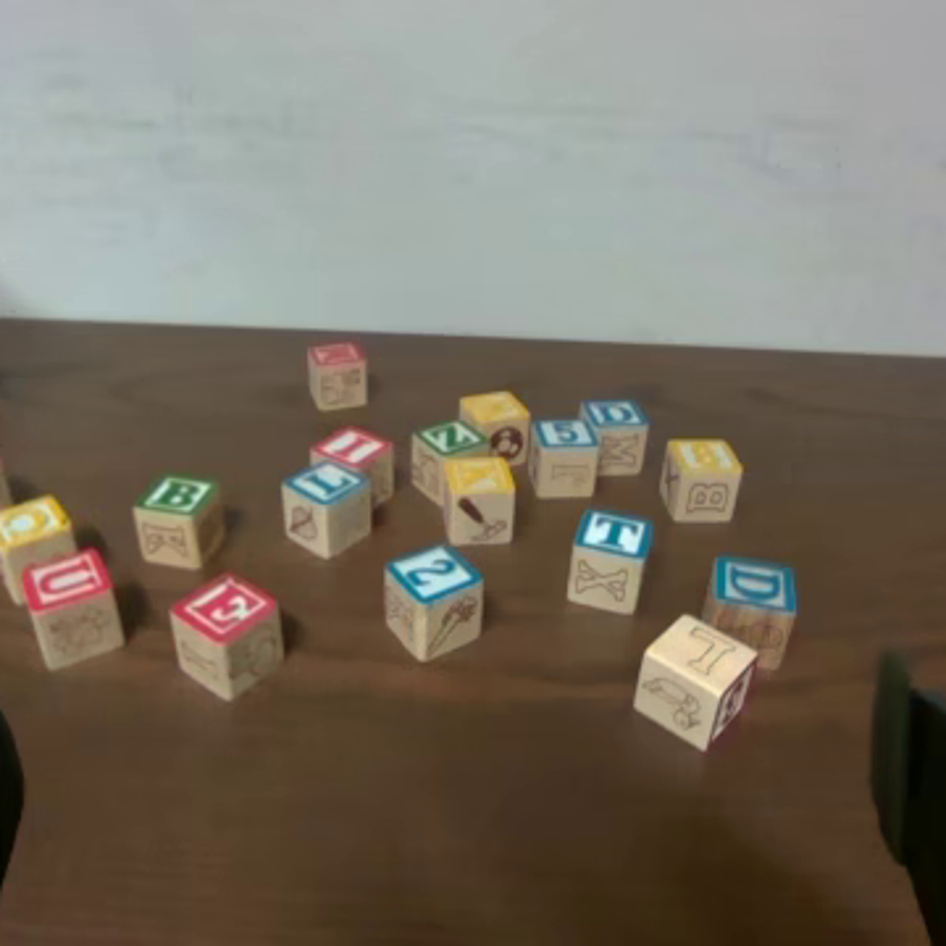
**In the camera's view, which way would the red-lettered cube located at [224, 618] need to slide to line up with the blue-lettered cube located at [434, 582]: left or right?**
right

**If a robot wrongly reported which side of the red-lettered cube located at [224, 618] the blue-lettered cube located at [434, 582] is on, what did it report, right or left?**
left

